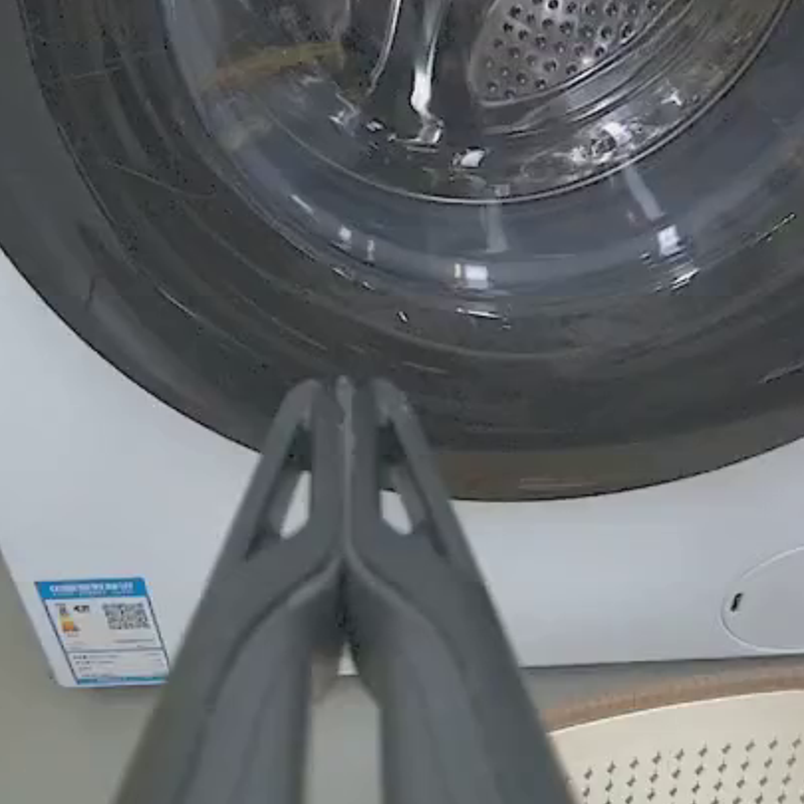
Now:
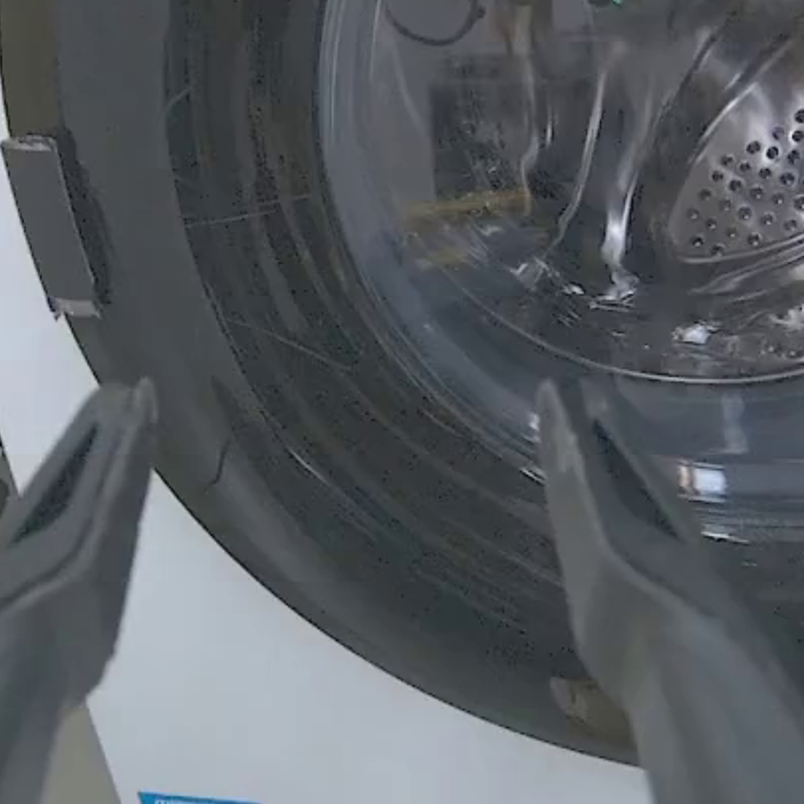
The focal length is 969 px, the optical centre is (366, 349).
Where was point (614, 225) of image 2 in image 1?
[420, 75]
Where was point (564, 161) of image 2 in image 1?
[374, 18]
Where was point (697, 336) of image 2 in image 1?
[472, 160]
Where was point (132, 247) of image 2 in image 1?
[4, 101]
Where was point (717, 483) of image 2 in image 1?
[482, 275]
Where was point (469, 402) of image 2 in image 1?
[294, 223]
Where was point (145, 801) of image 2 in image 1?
[41, 588]
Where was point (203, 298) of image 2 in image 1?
[68, 143]
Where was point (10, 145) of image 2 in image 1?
out of view
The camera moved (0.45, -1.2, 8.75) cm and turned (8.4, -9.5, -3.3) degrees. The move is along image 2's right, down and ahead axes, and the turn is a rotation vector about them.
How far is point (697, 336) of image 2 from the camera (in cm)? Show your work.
In image 1: (472, 160)
Lens distortion: small
With the camera's turn undone = (472, 160) rotated by (-8.4, 9.5, 3.3) degrees = (643, 312)
Shift in x = 643 − 697 = -54 px
Pixels from centre = 643 − 366 = 277 px
Depth = (focal length × move right − pixels from centre × move ahead) ÷ shift = (969 × 0.45 − 277 × 8.75) ÷ (-54) = (436.05 − 2423.75) ÷ (-54) = -1987.7 ÷ (-54) = 36.8 cm
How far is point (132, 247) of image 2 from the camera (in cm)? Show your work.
In image 1: (4, 101)
Lens distortion: small
With the camera's turn undone = (4, 101) rotated by (-8.4, 9.5, 3.3) degrees = (195, 241)
Shift in x = 195 − 132 = 63 px
Pixels from centre = 195 − 366 = -171 px
Depth = (focal length × move right − pixels from centre × move ahead) ÷ shift = (969 × 0.45 − (-171) × 8.75) ÷ 63 = (436.05 − (-1496.25)) ÷ 63 = 1932.3 ÷ 63 = 30.7 cm
